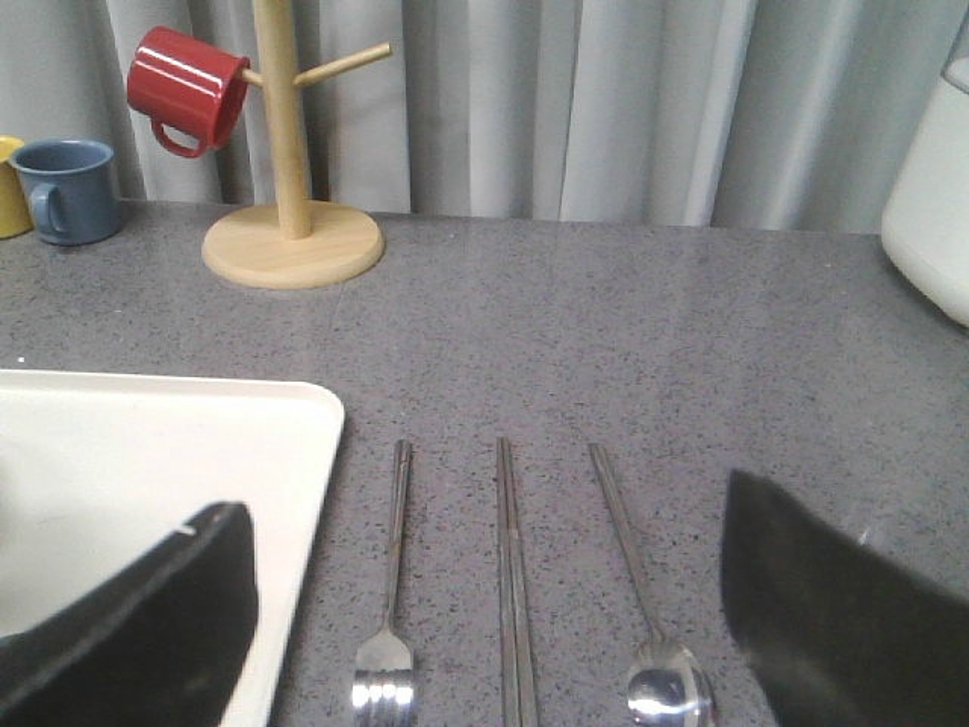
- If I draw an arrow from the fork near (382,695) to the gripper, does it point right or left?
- right
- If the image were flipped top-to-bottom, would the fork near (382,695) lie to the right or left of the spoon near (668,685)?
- left
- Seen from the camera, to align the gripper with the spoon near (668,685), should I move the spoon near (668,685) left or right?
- left
